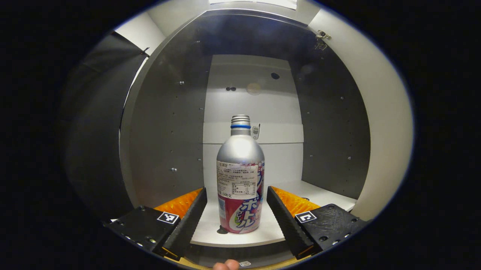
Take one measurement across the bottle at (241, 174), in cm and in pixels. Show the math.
True size ≈ 5.6 cm
Edge pixels: (216, 174), (264, 174)
Size in pixels = 264 - 216 = 48 px
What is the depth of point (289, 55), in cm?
38.4
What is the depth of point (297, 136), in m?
0.382
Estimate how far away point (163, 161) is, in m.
0.139
